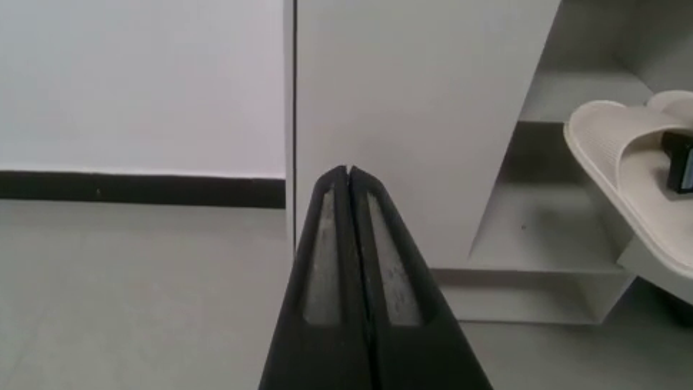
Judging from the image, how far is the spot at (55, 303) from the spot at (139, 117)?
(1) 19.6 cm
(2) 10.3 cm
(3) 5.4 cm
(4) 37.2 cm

(4) 37.2 cm

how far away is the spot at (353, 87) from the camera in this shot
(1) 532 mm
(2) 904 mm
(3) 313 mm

(1) 532 mm

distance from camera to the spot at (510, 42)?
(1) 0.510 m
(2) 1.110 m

(1) 0.510 m

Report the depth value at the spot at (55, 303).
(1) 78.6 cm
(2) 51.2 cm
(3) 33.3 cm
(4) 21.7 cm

(1) 78.6 cm

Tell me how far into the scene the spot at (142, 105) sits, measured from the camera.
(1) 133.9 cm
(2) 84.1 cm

(2) 84.1 cm

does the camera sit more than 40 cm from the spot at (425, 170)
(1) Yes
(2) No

(1) Yes

